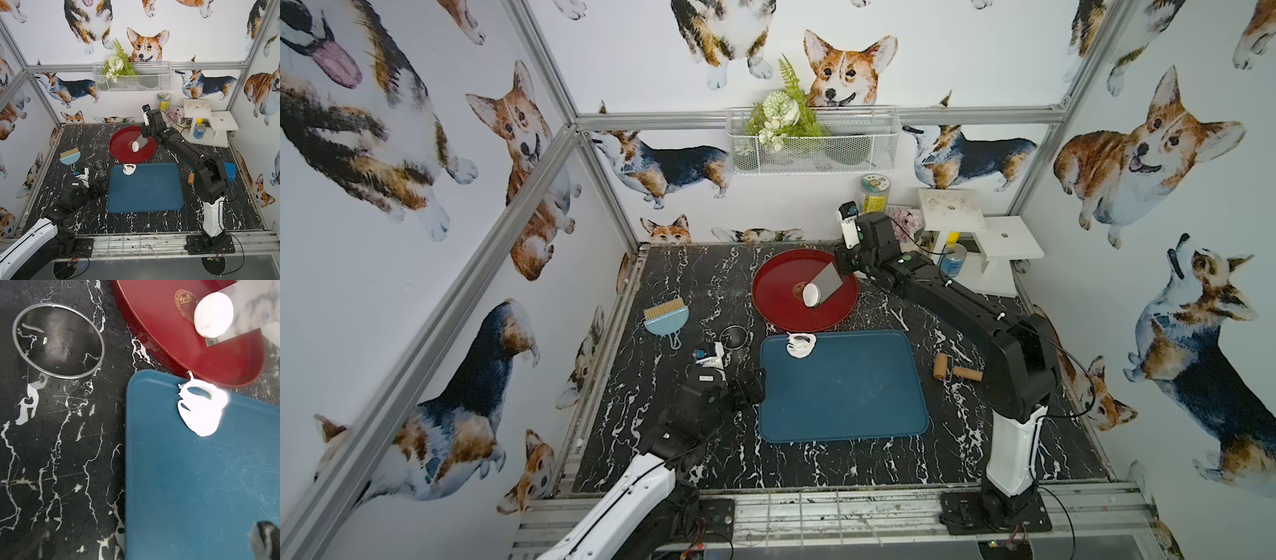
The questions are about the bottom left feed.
is the small round white dumpling wrapper at 214,315 thinner than 10 centimetres across
True or false?

True

I'd like to know the distance between the small round white dumpling wrapper at 214,315 and the blue tray at 220,491. Measure in centimeters. Digits only.

24.1

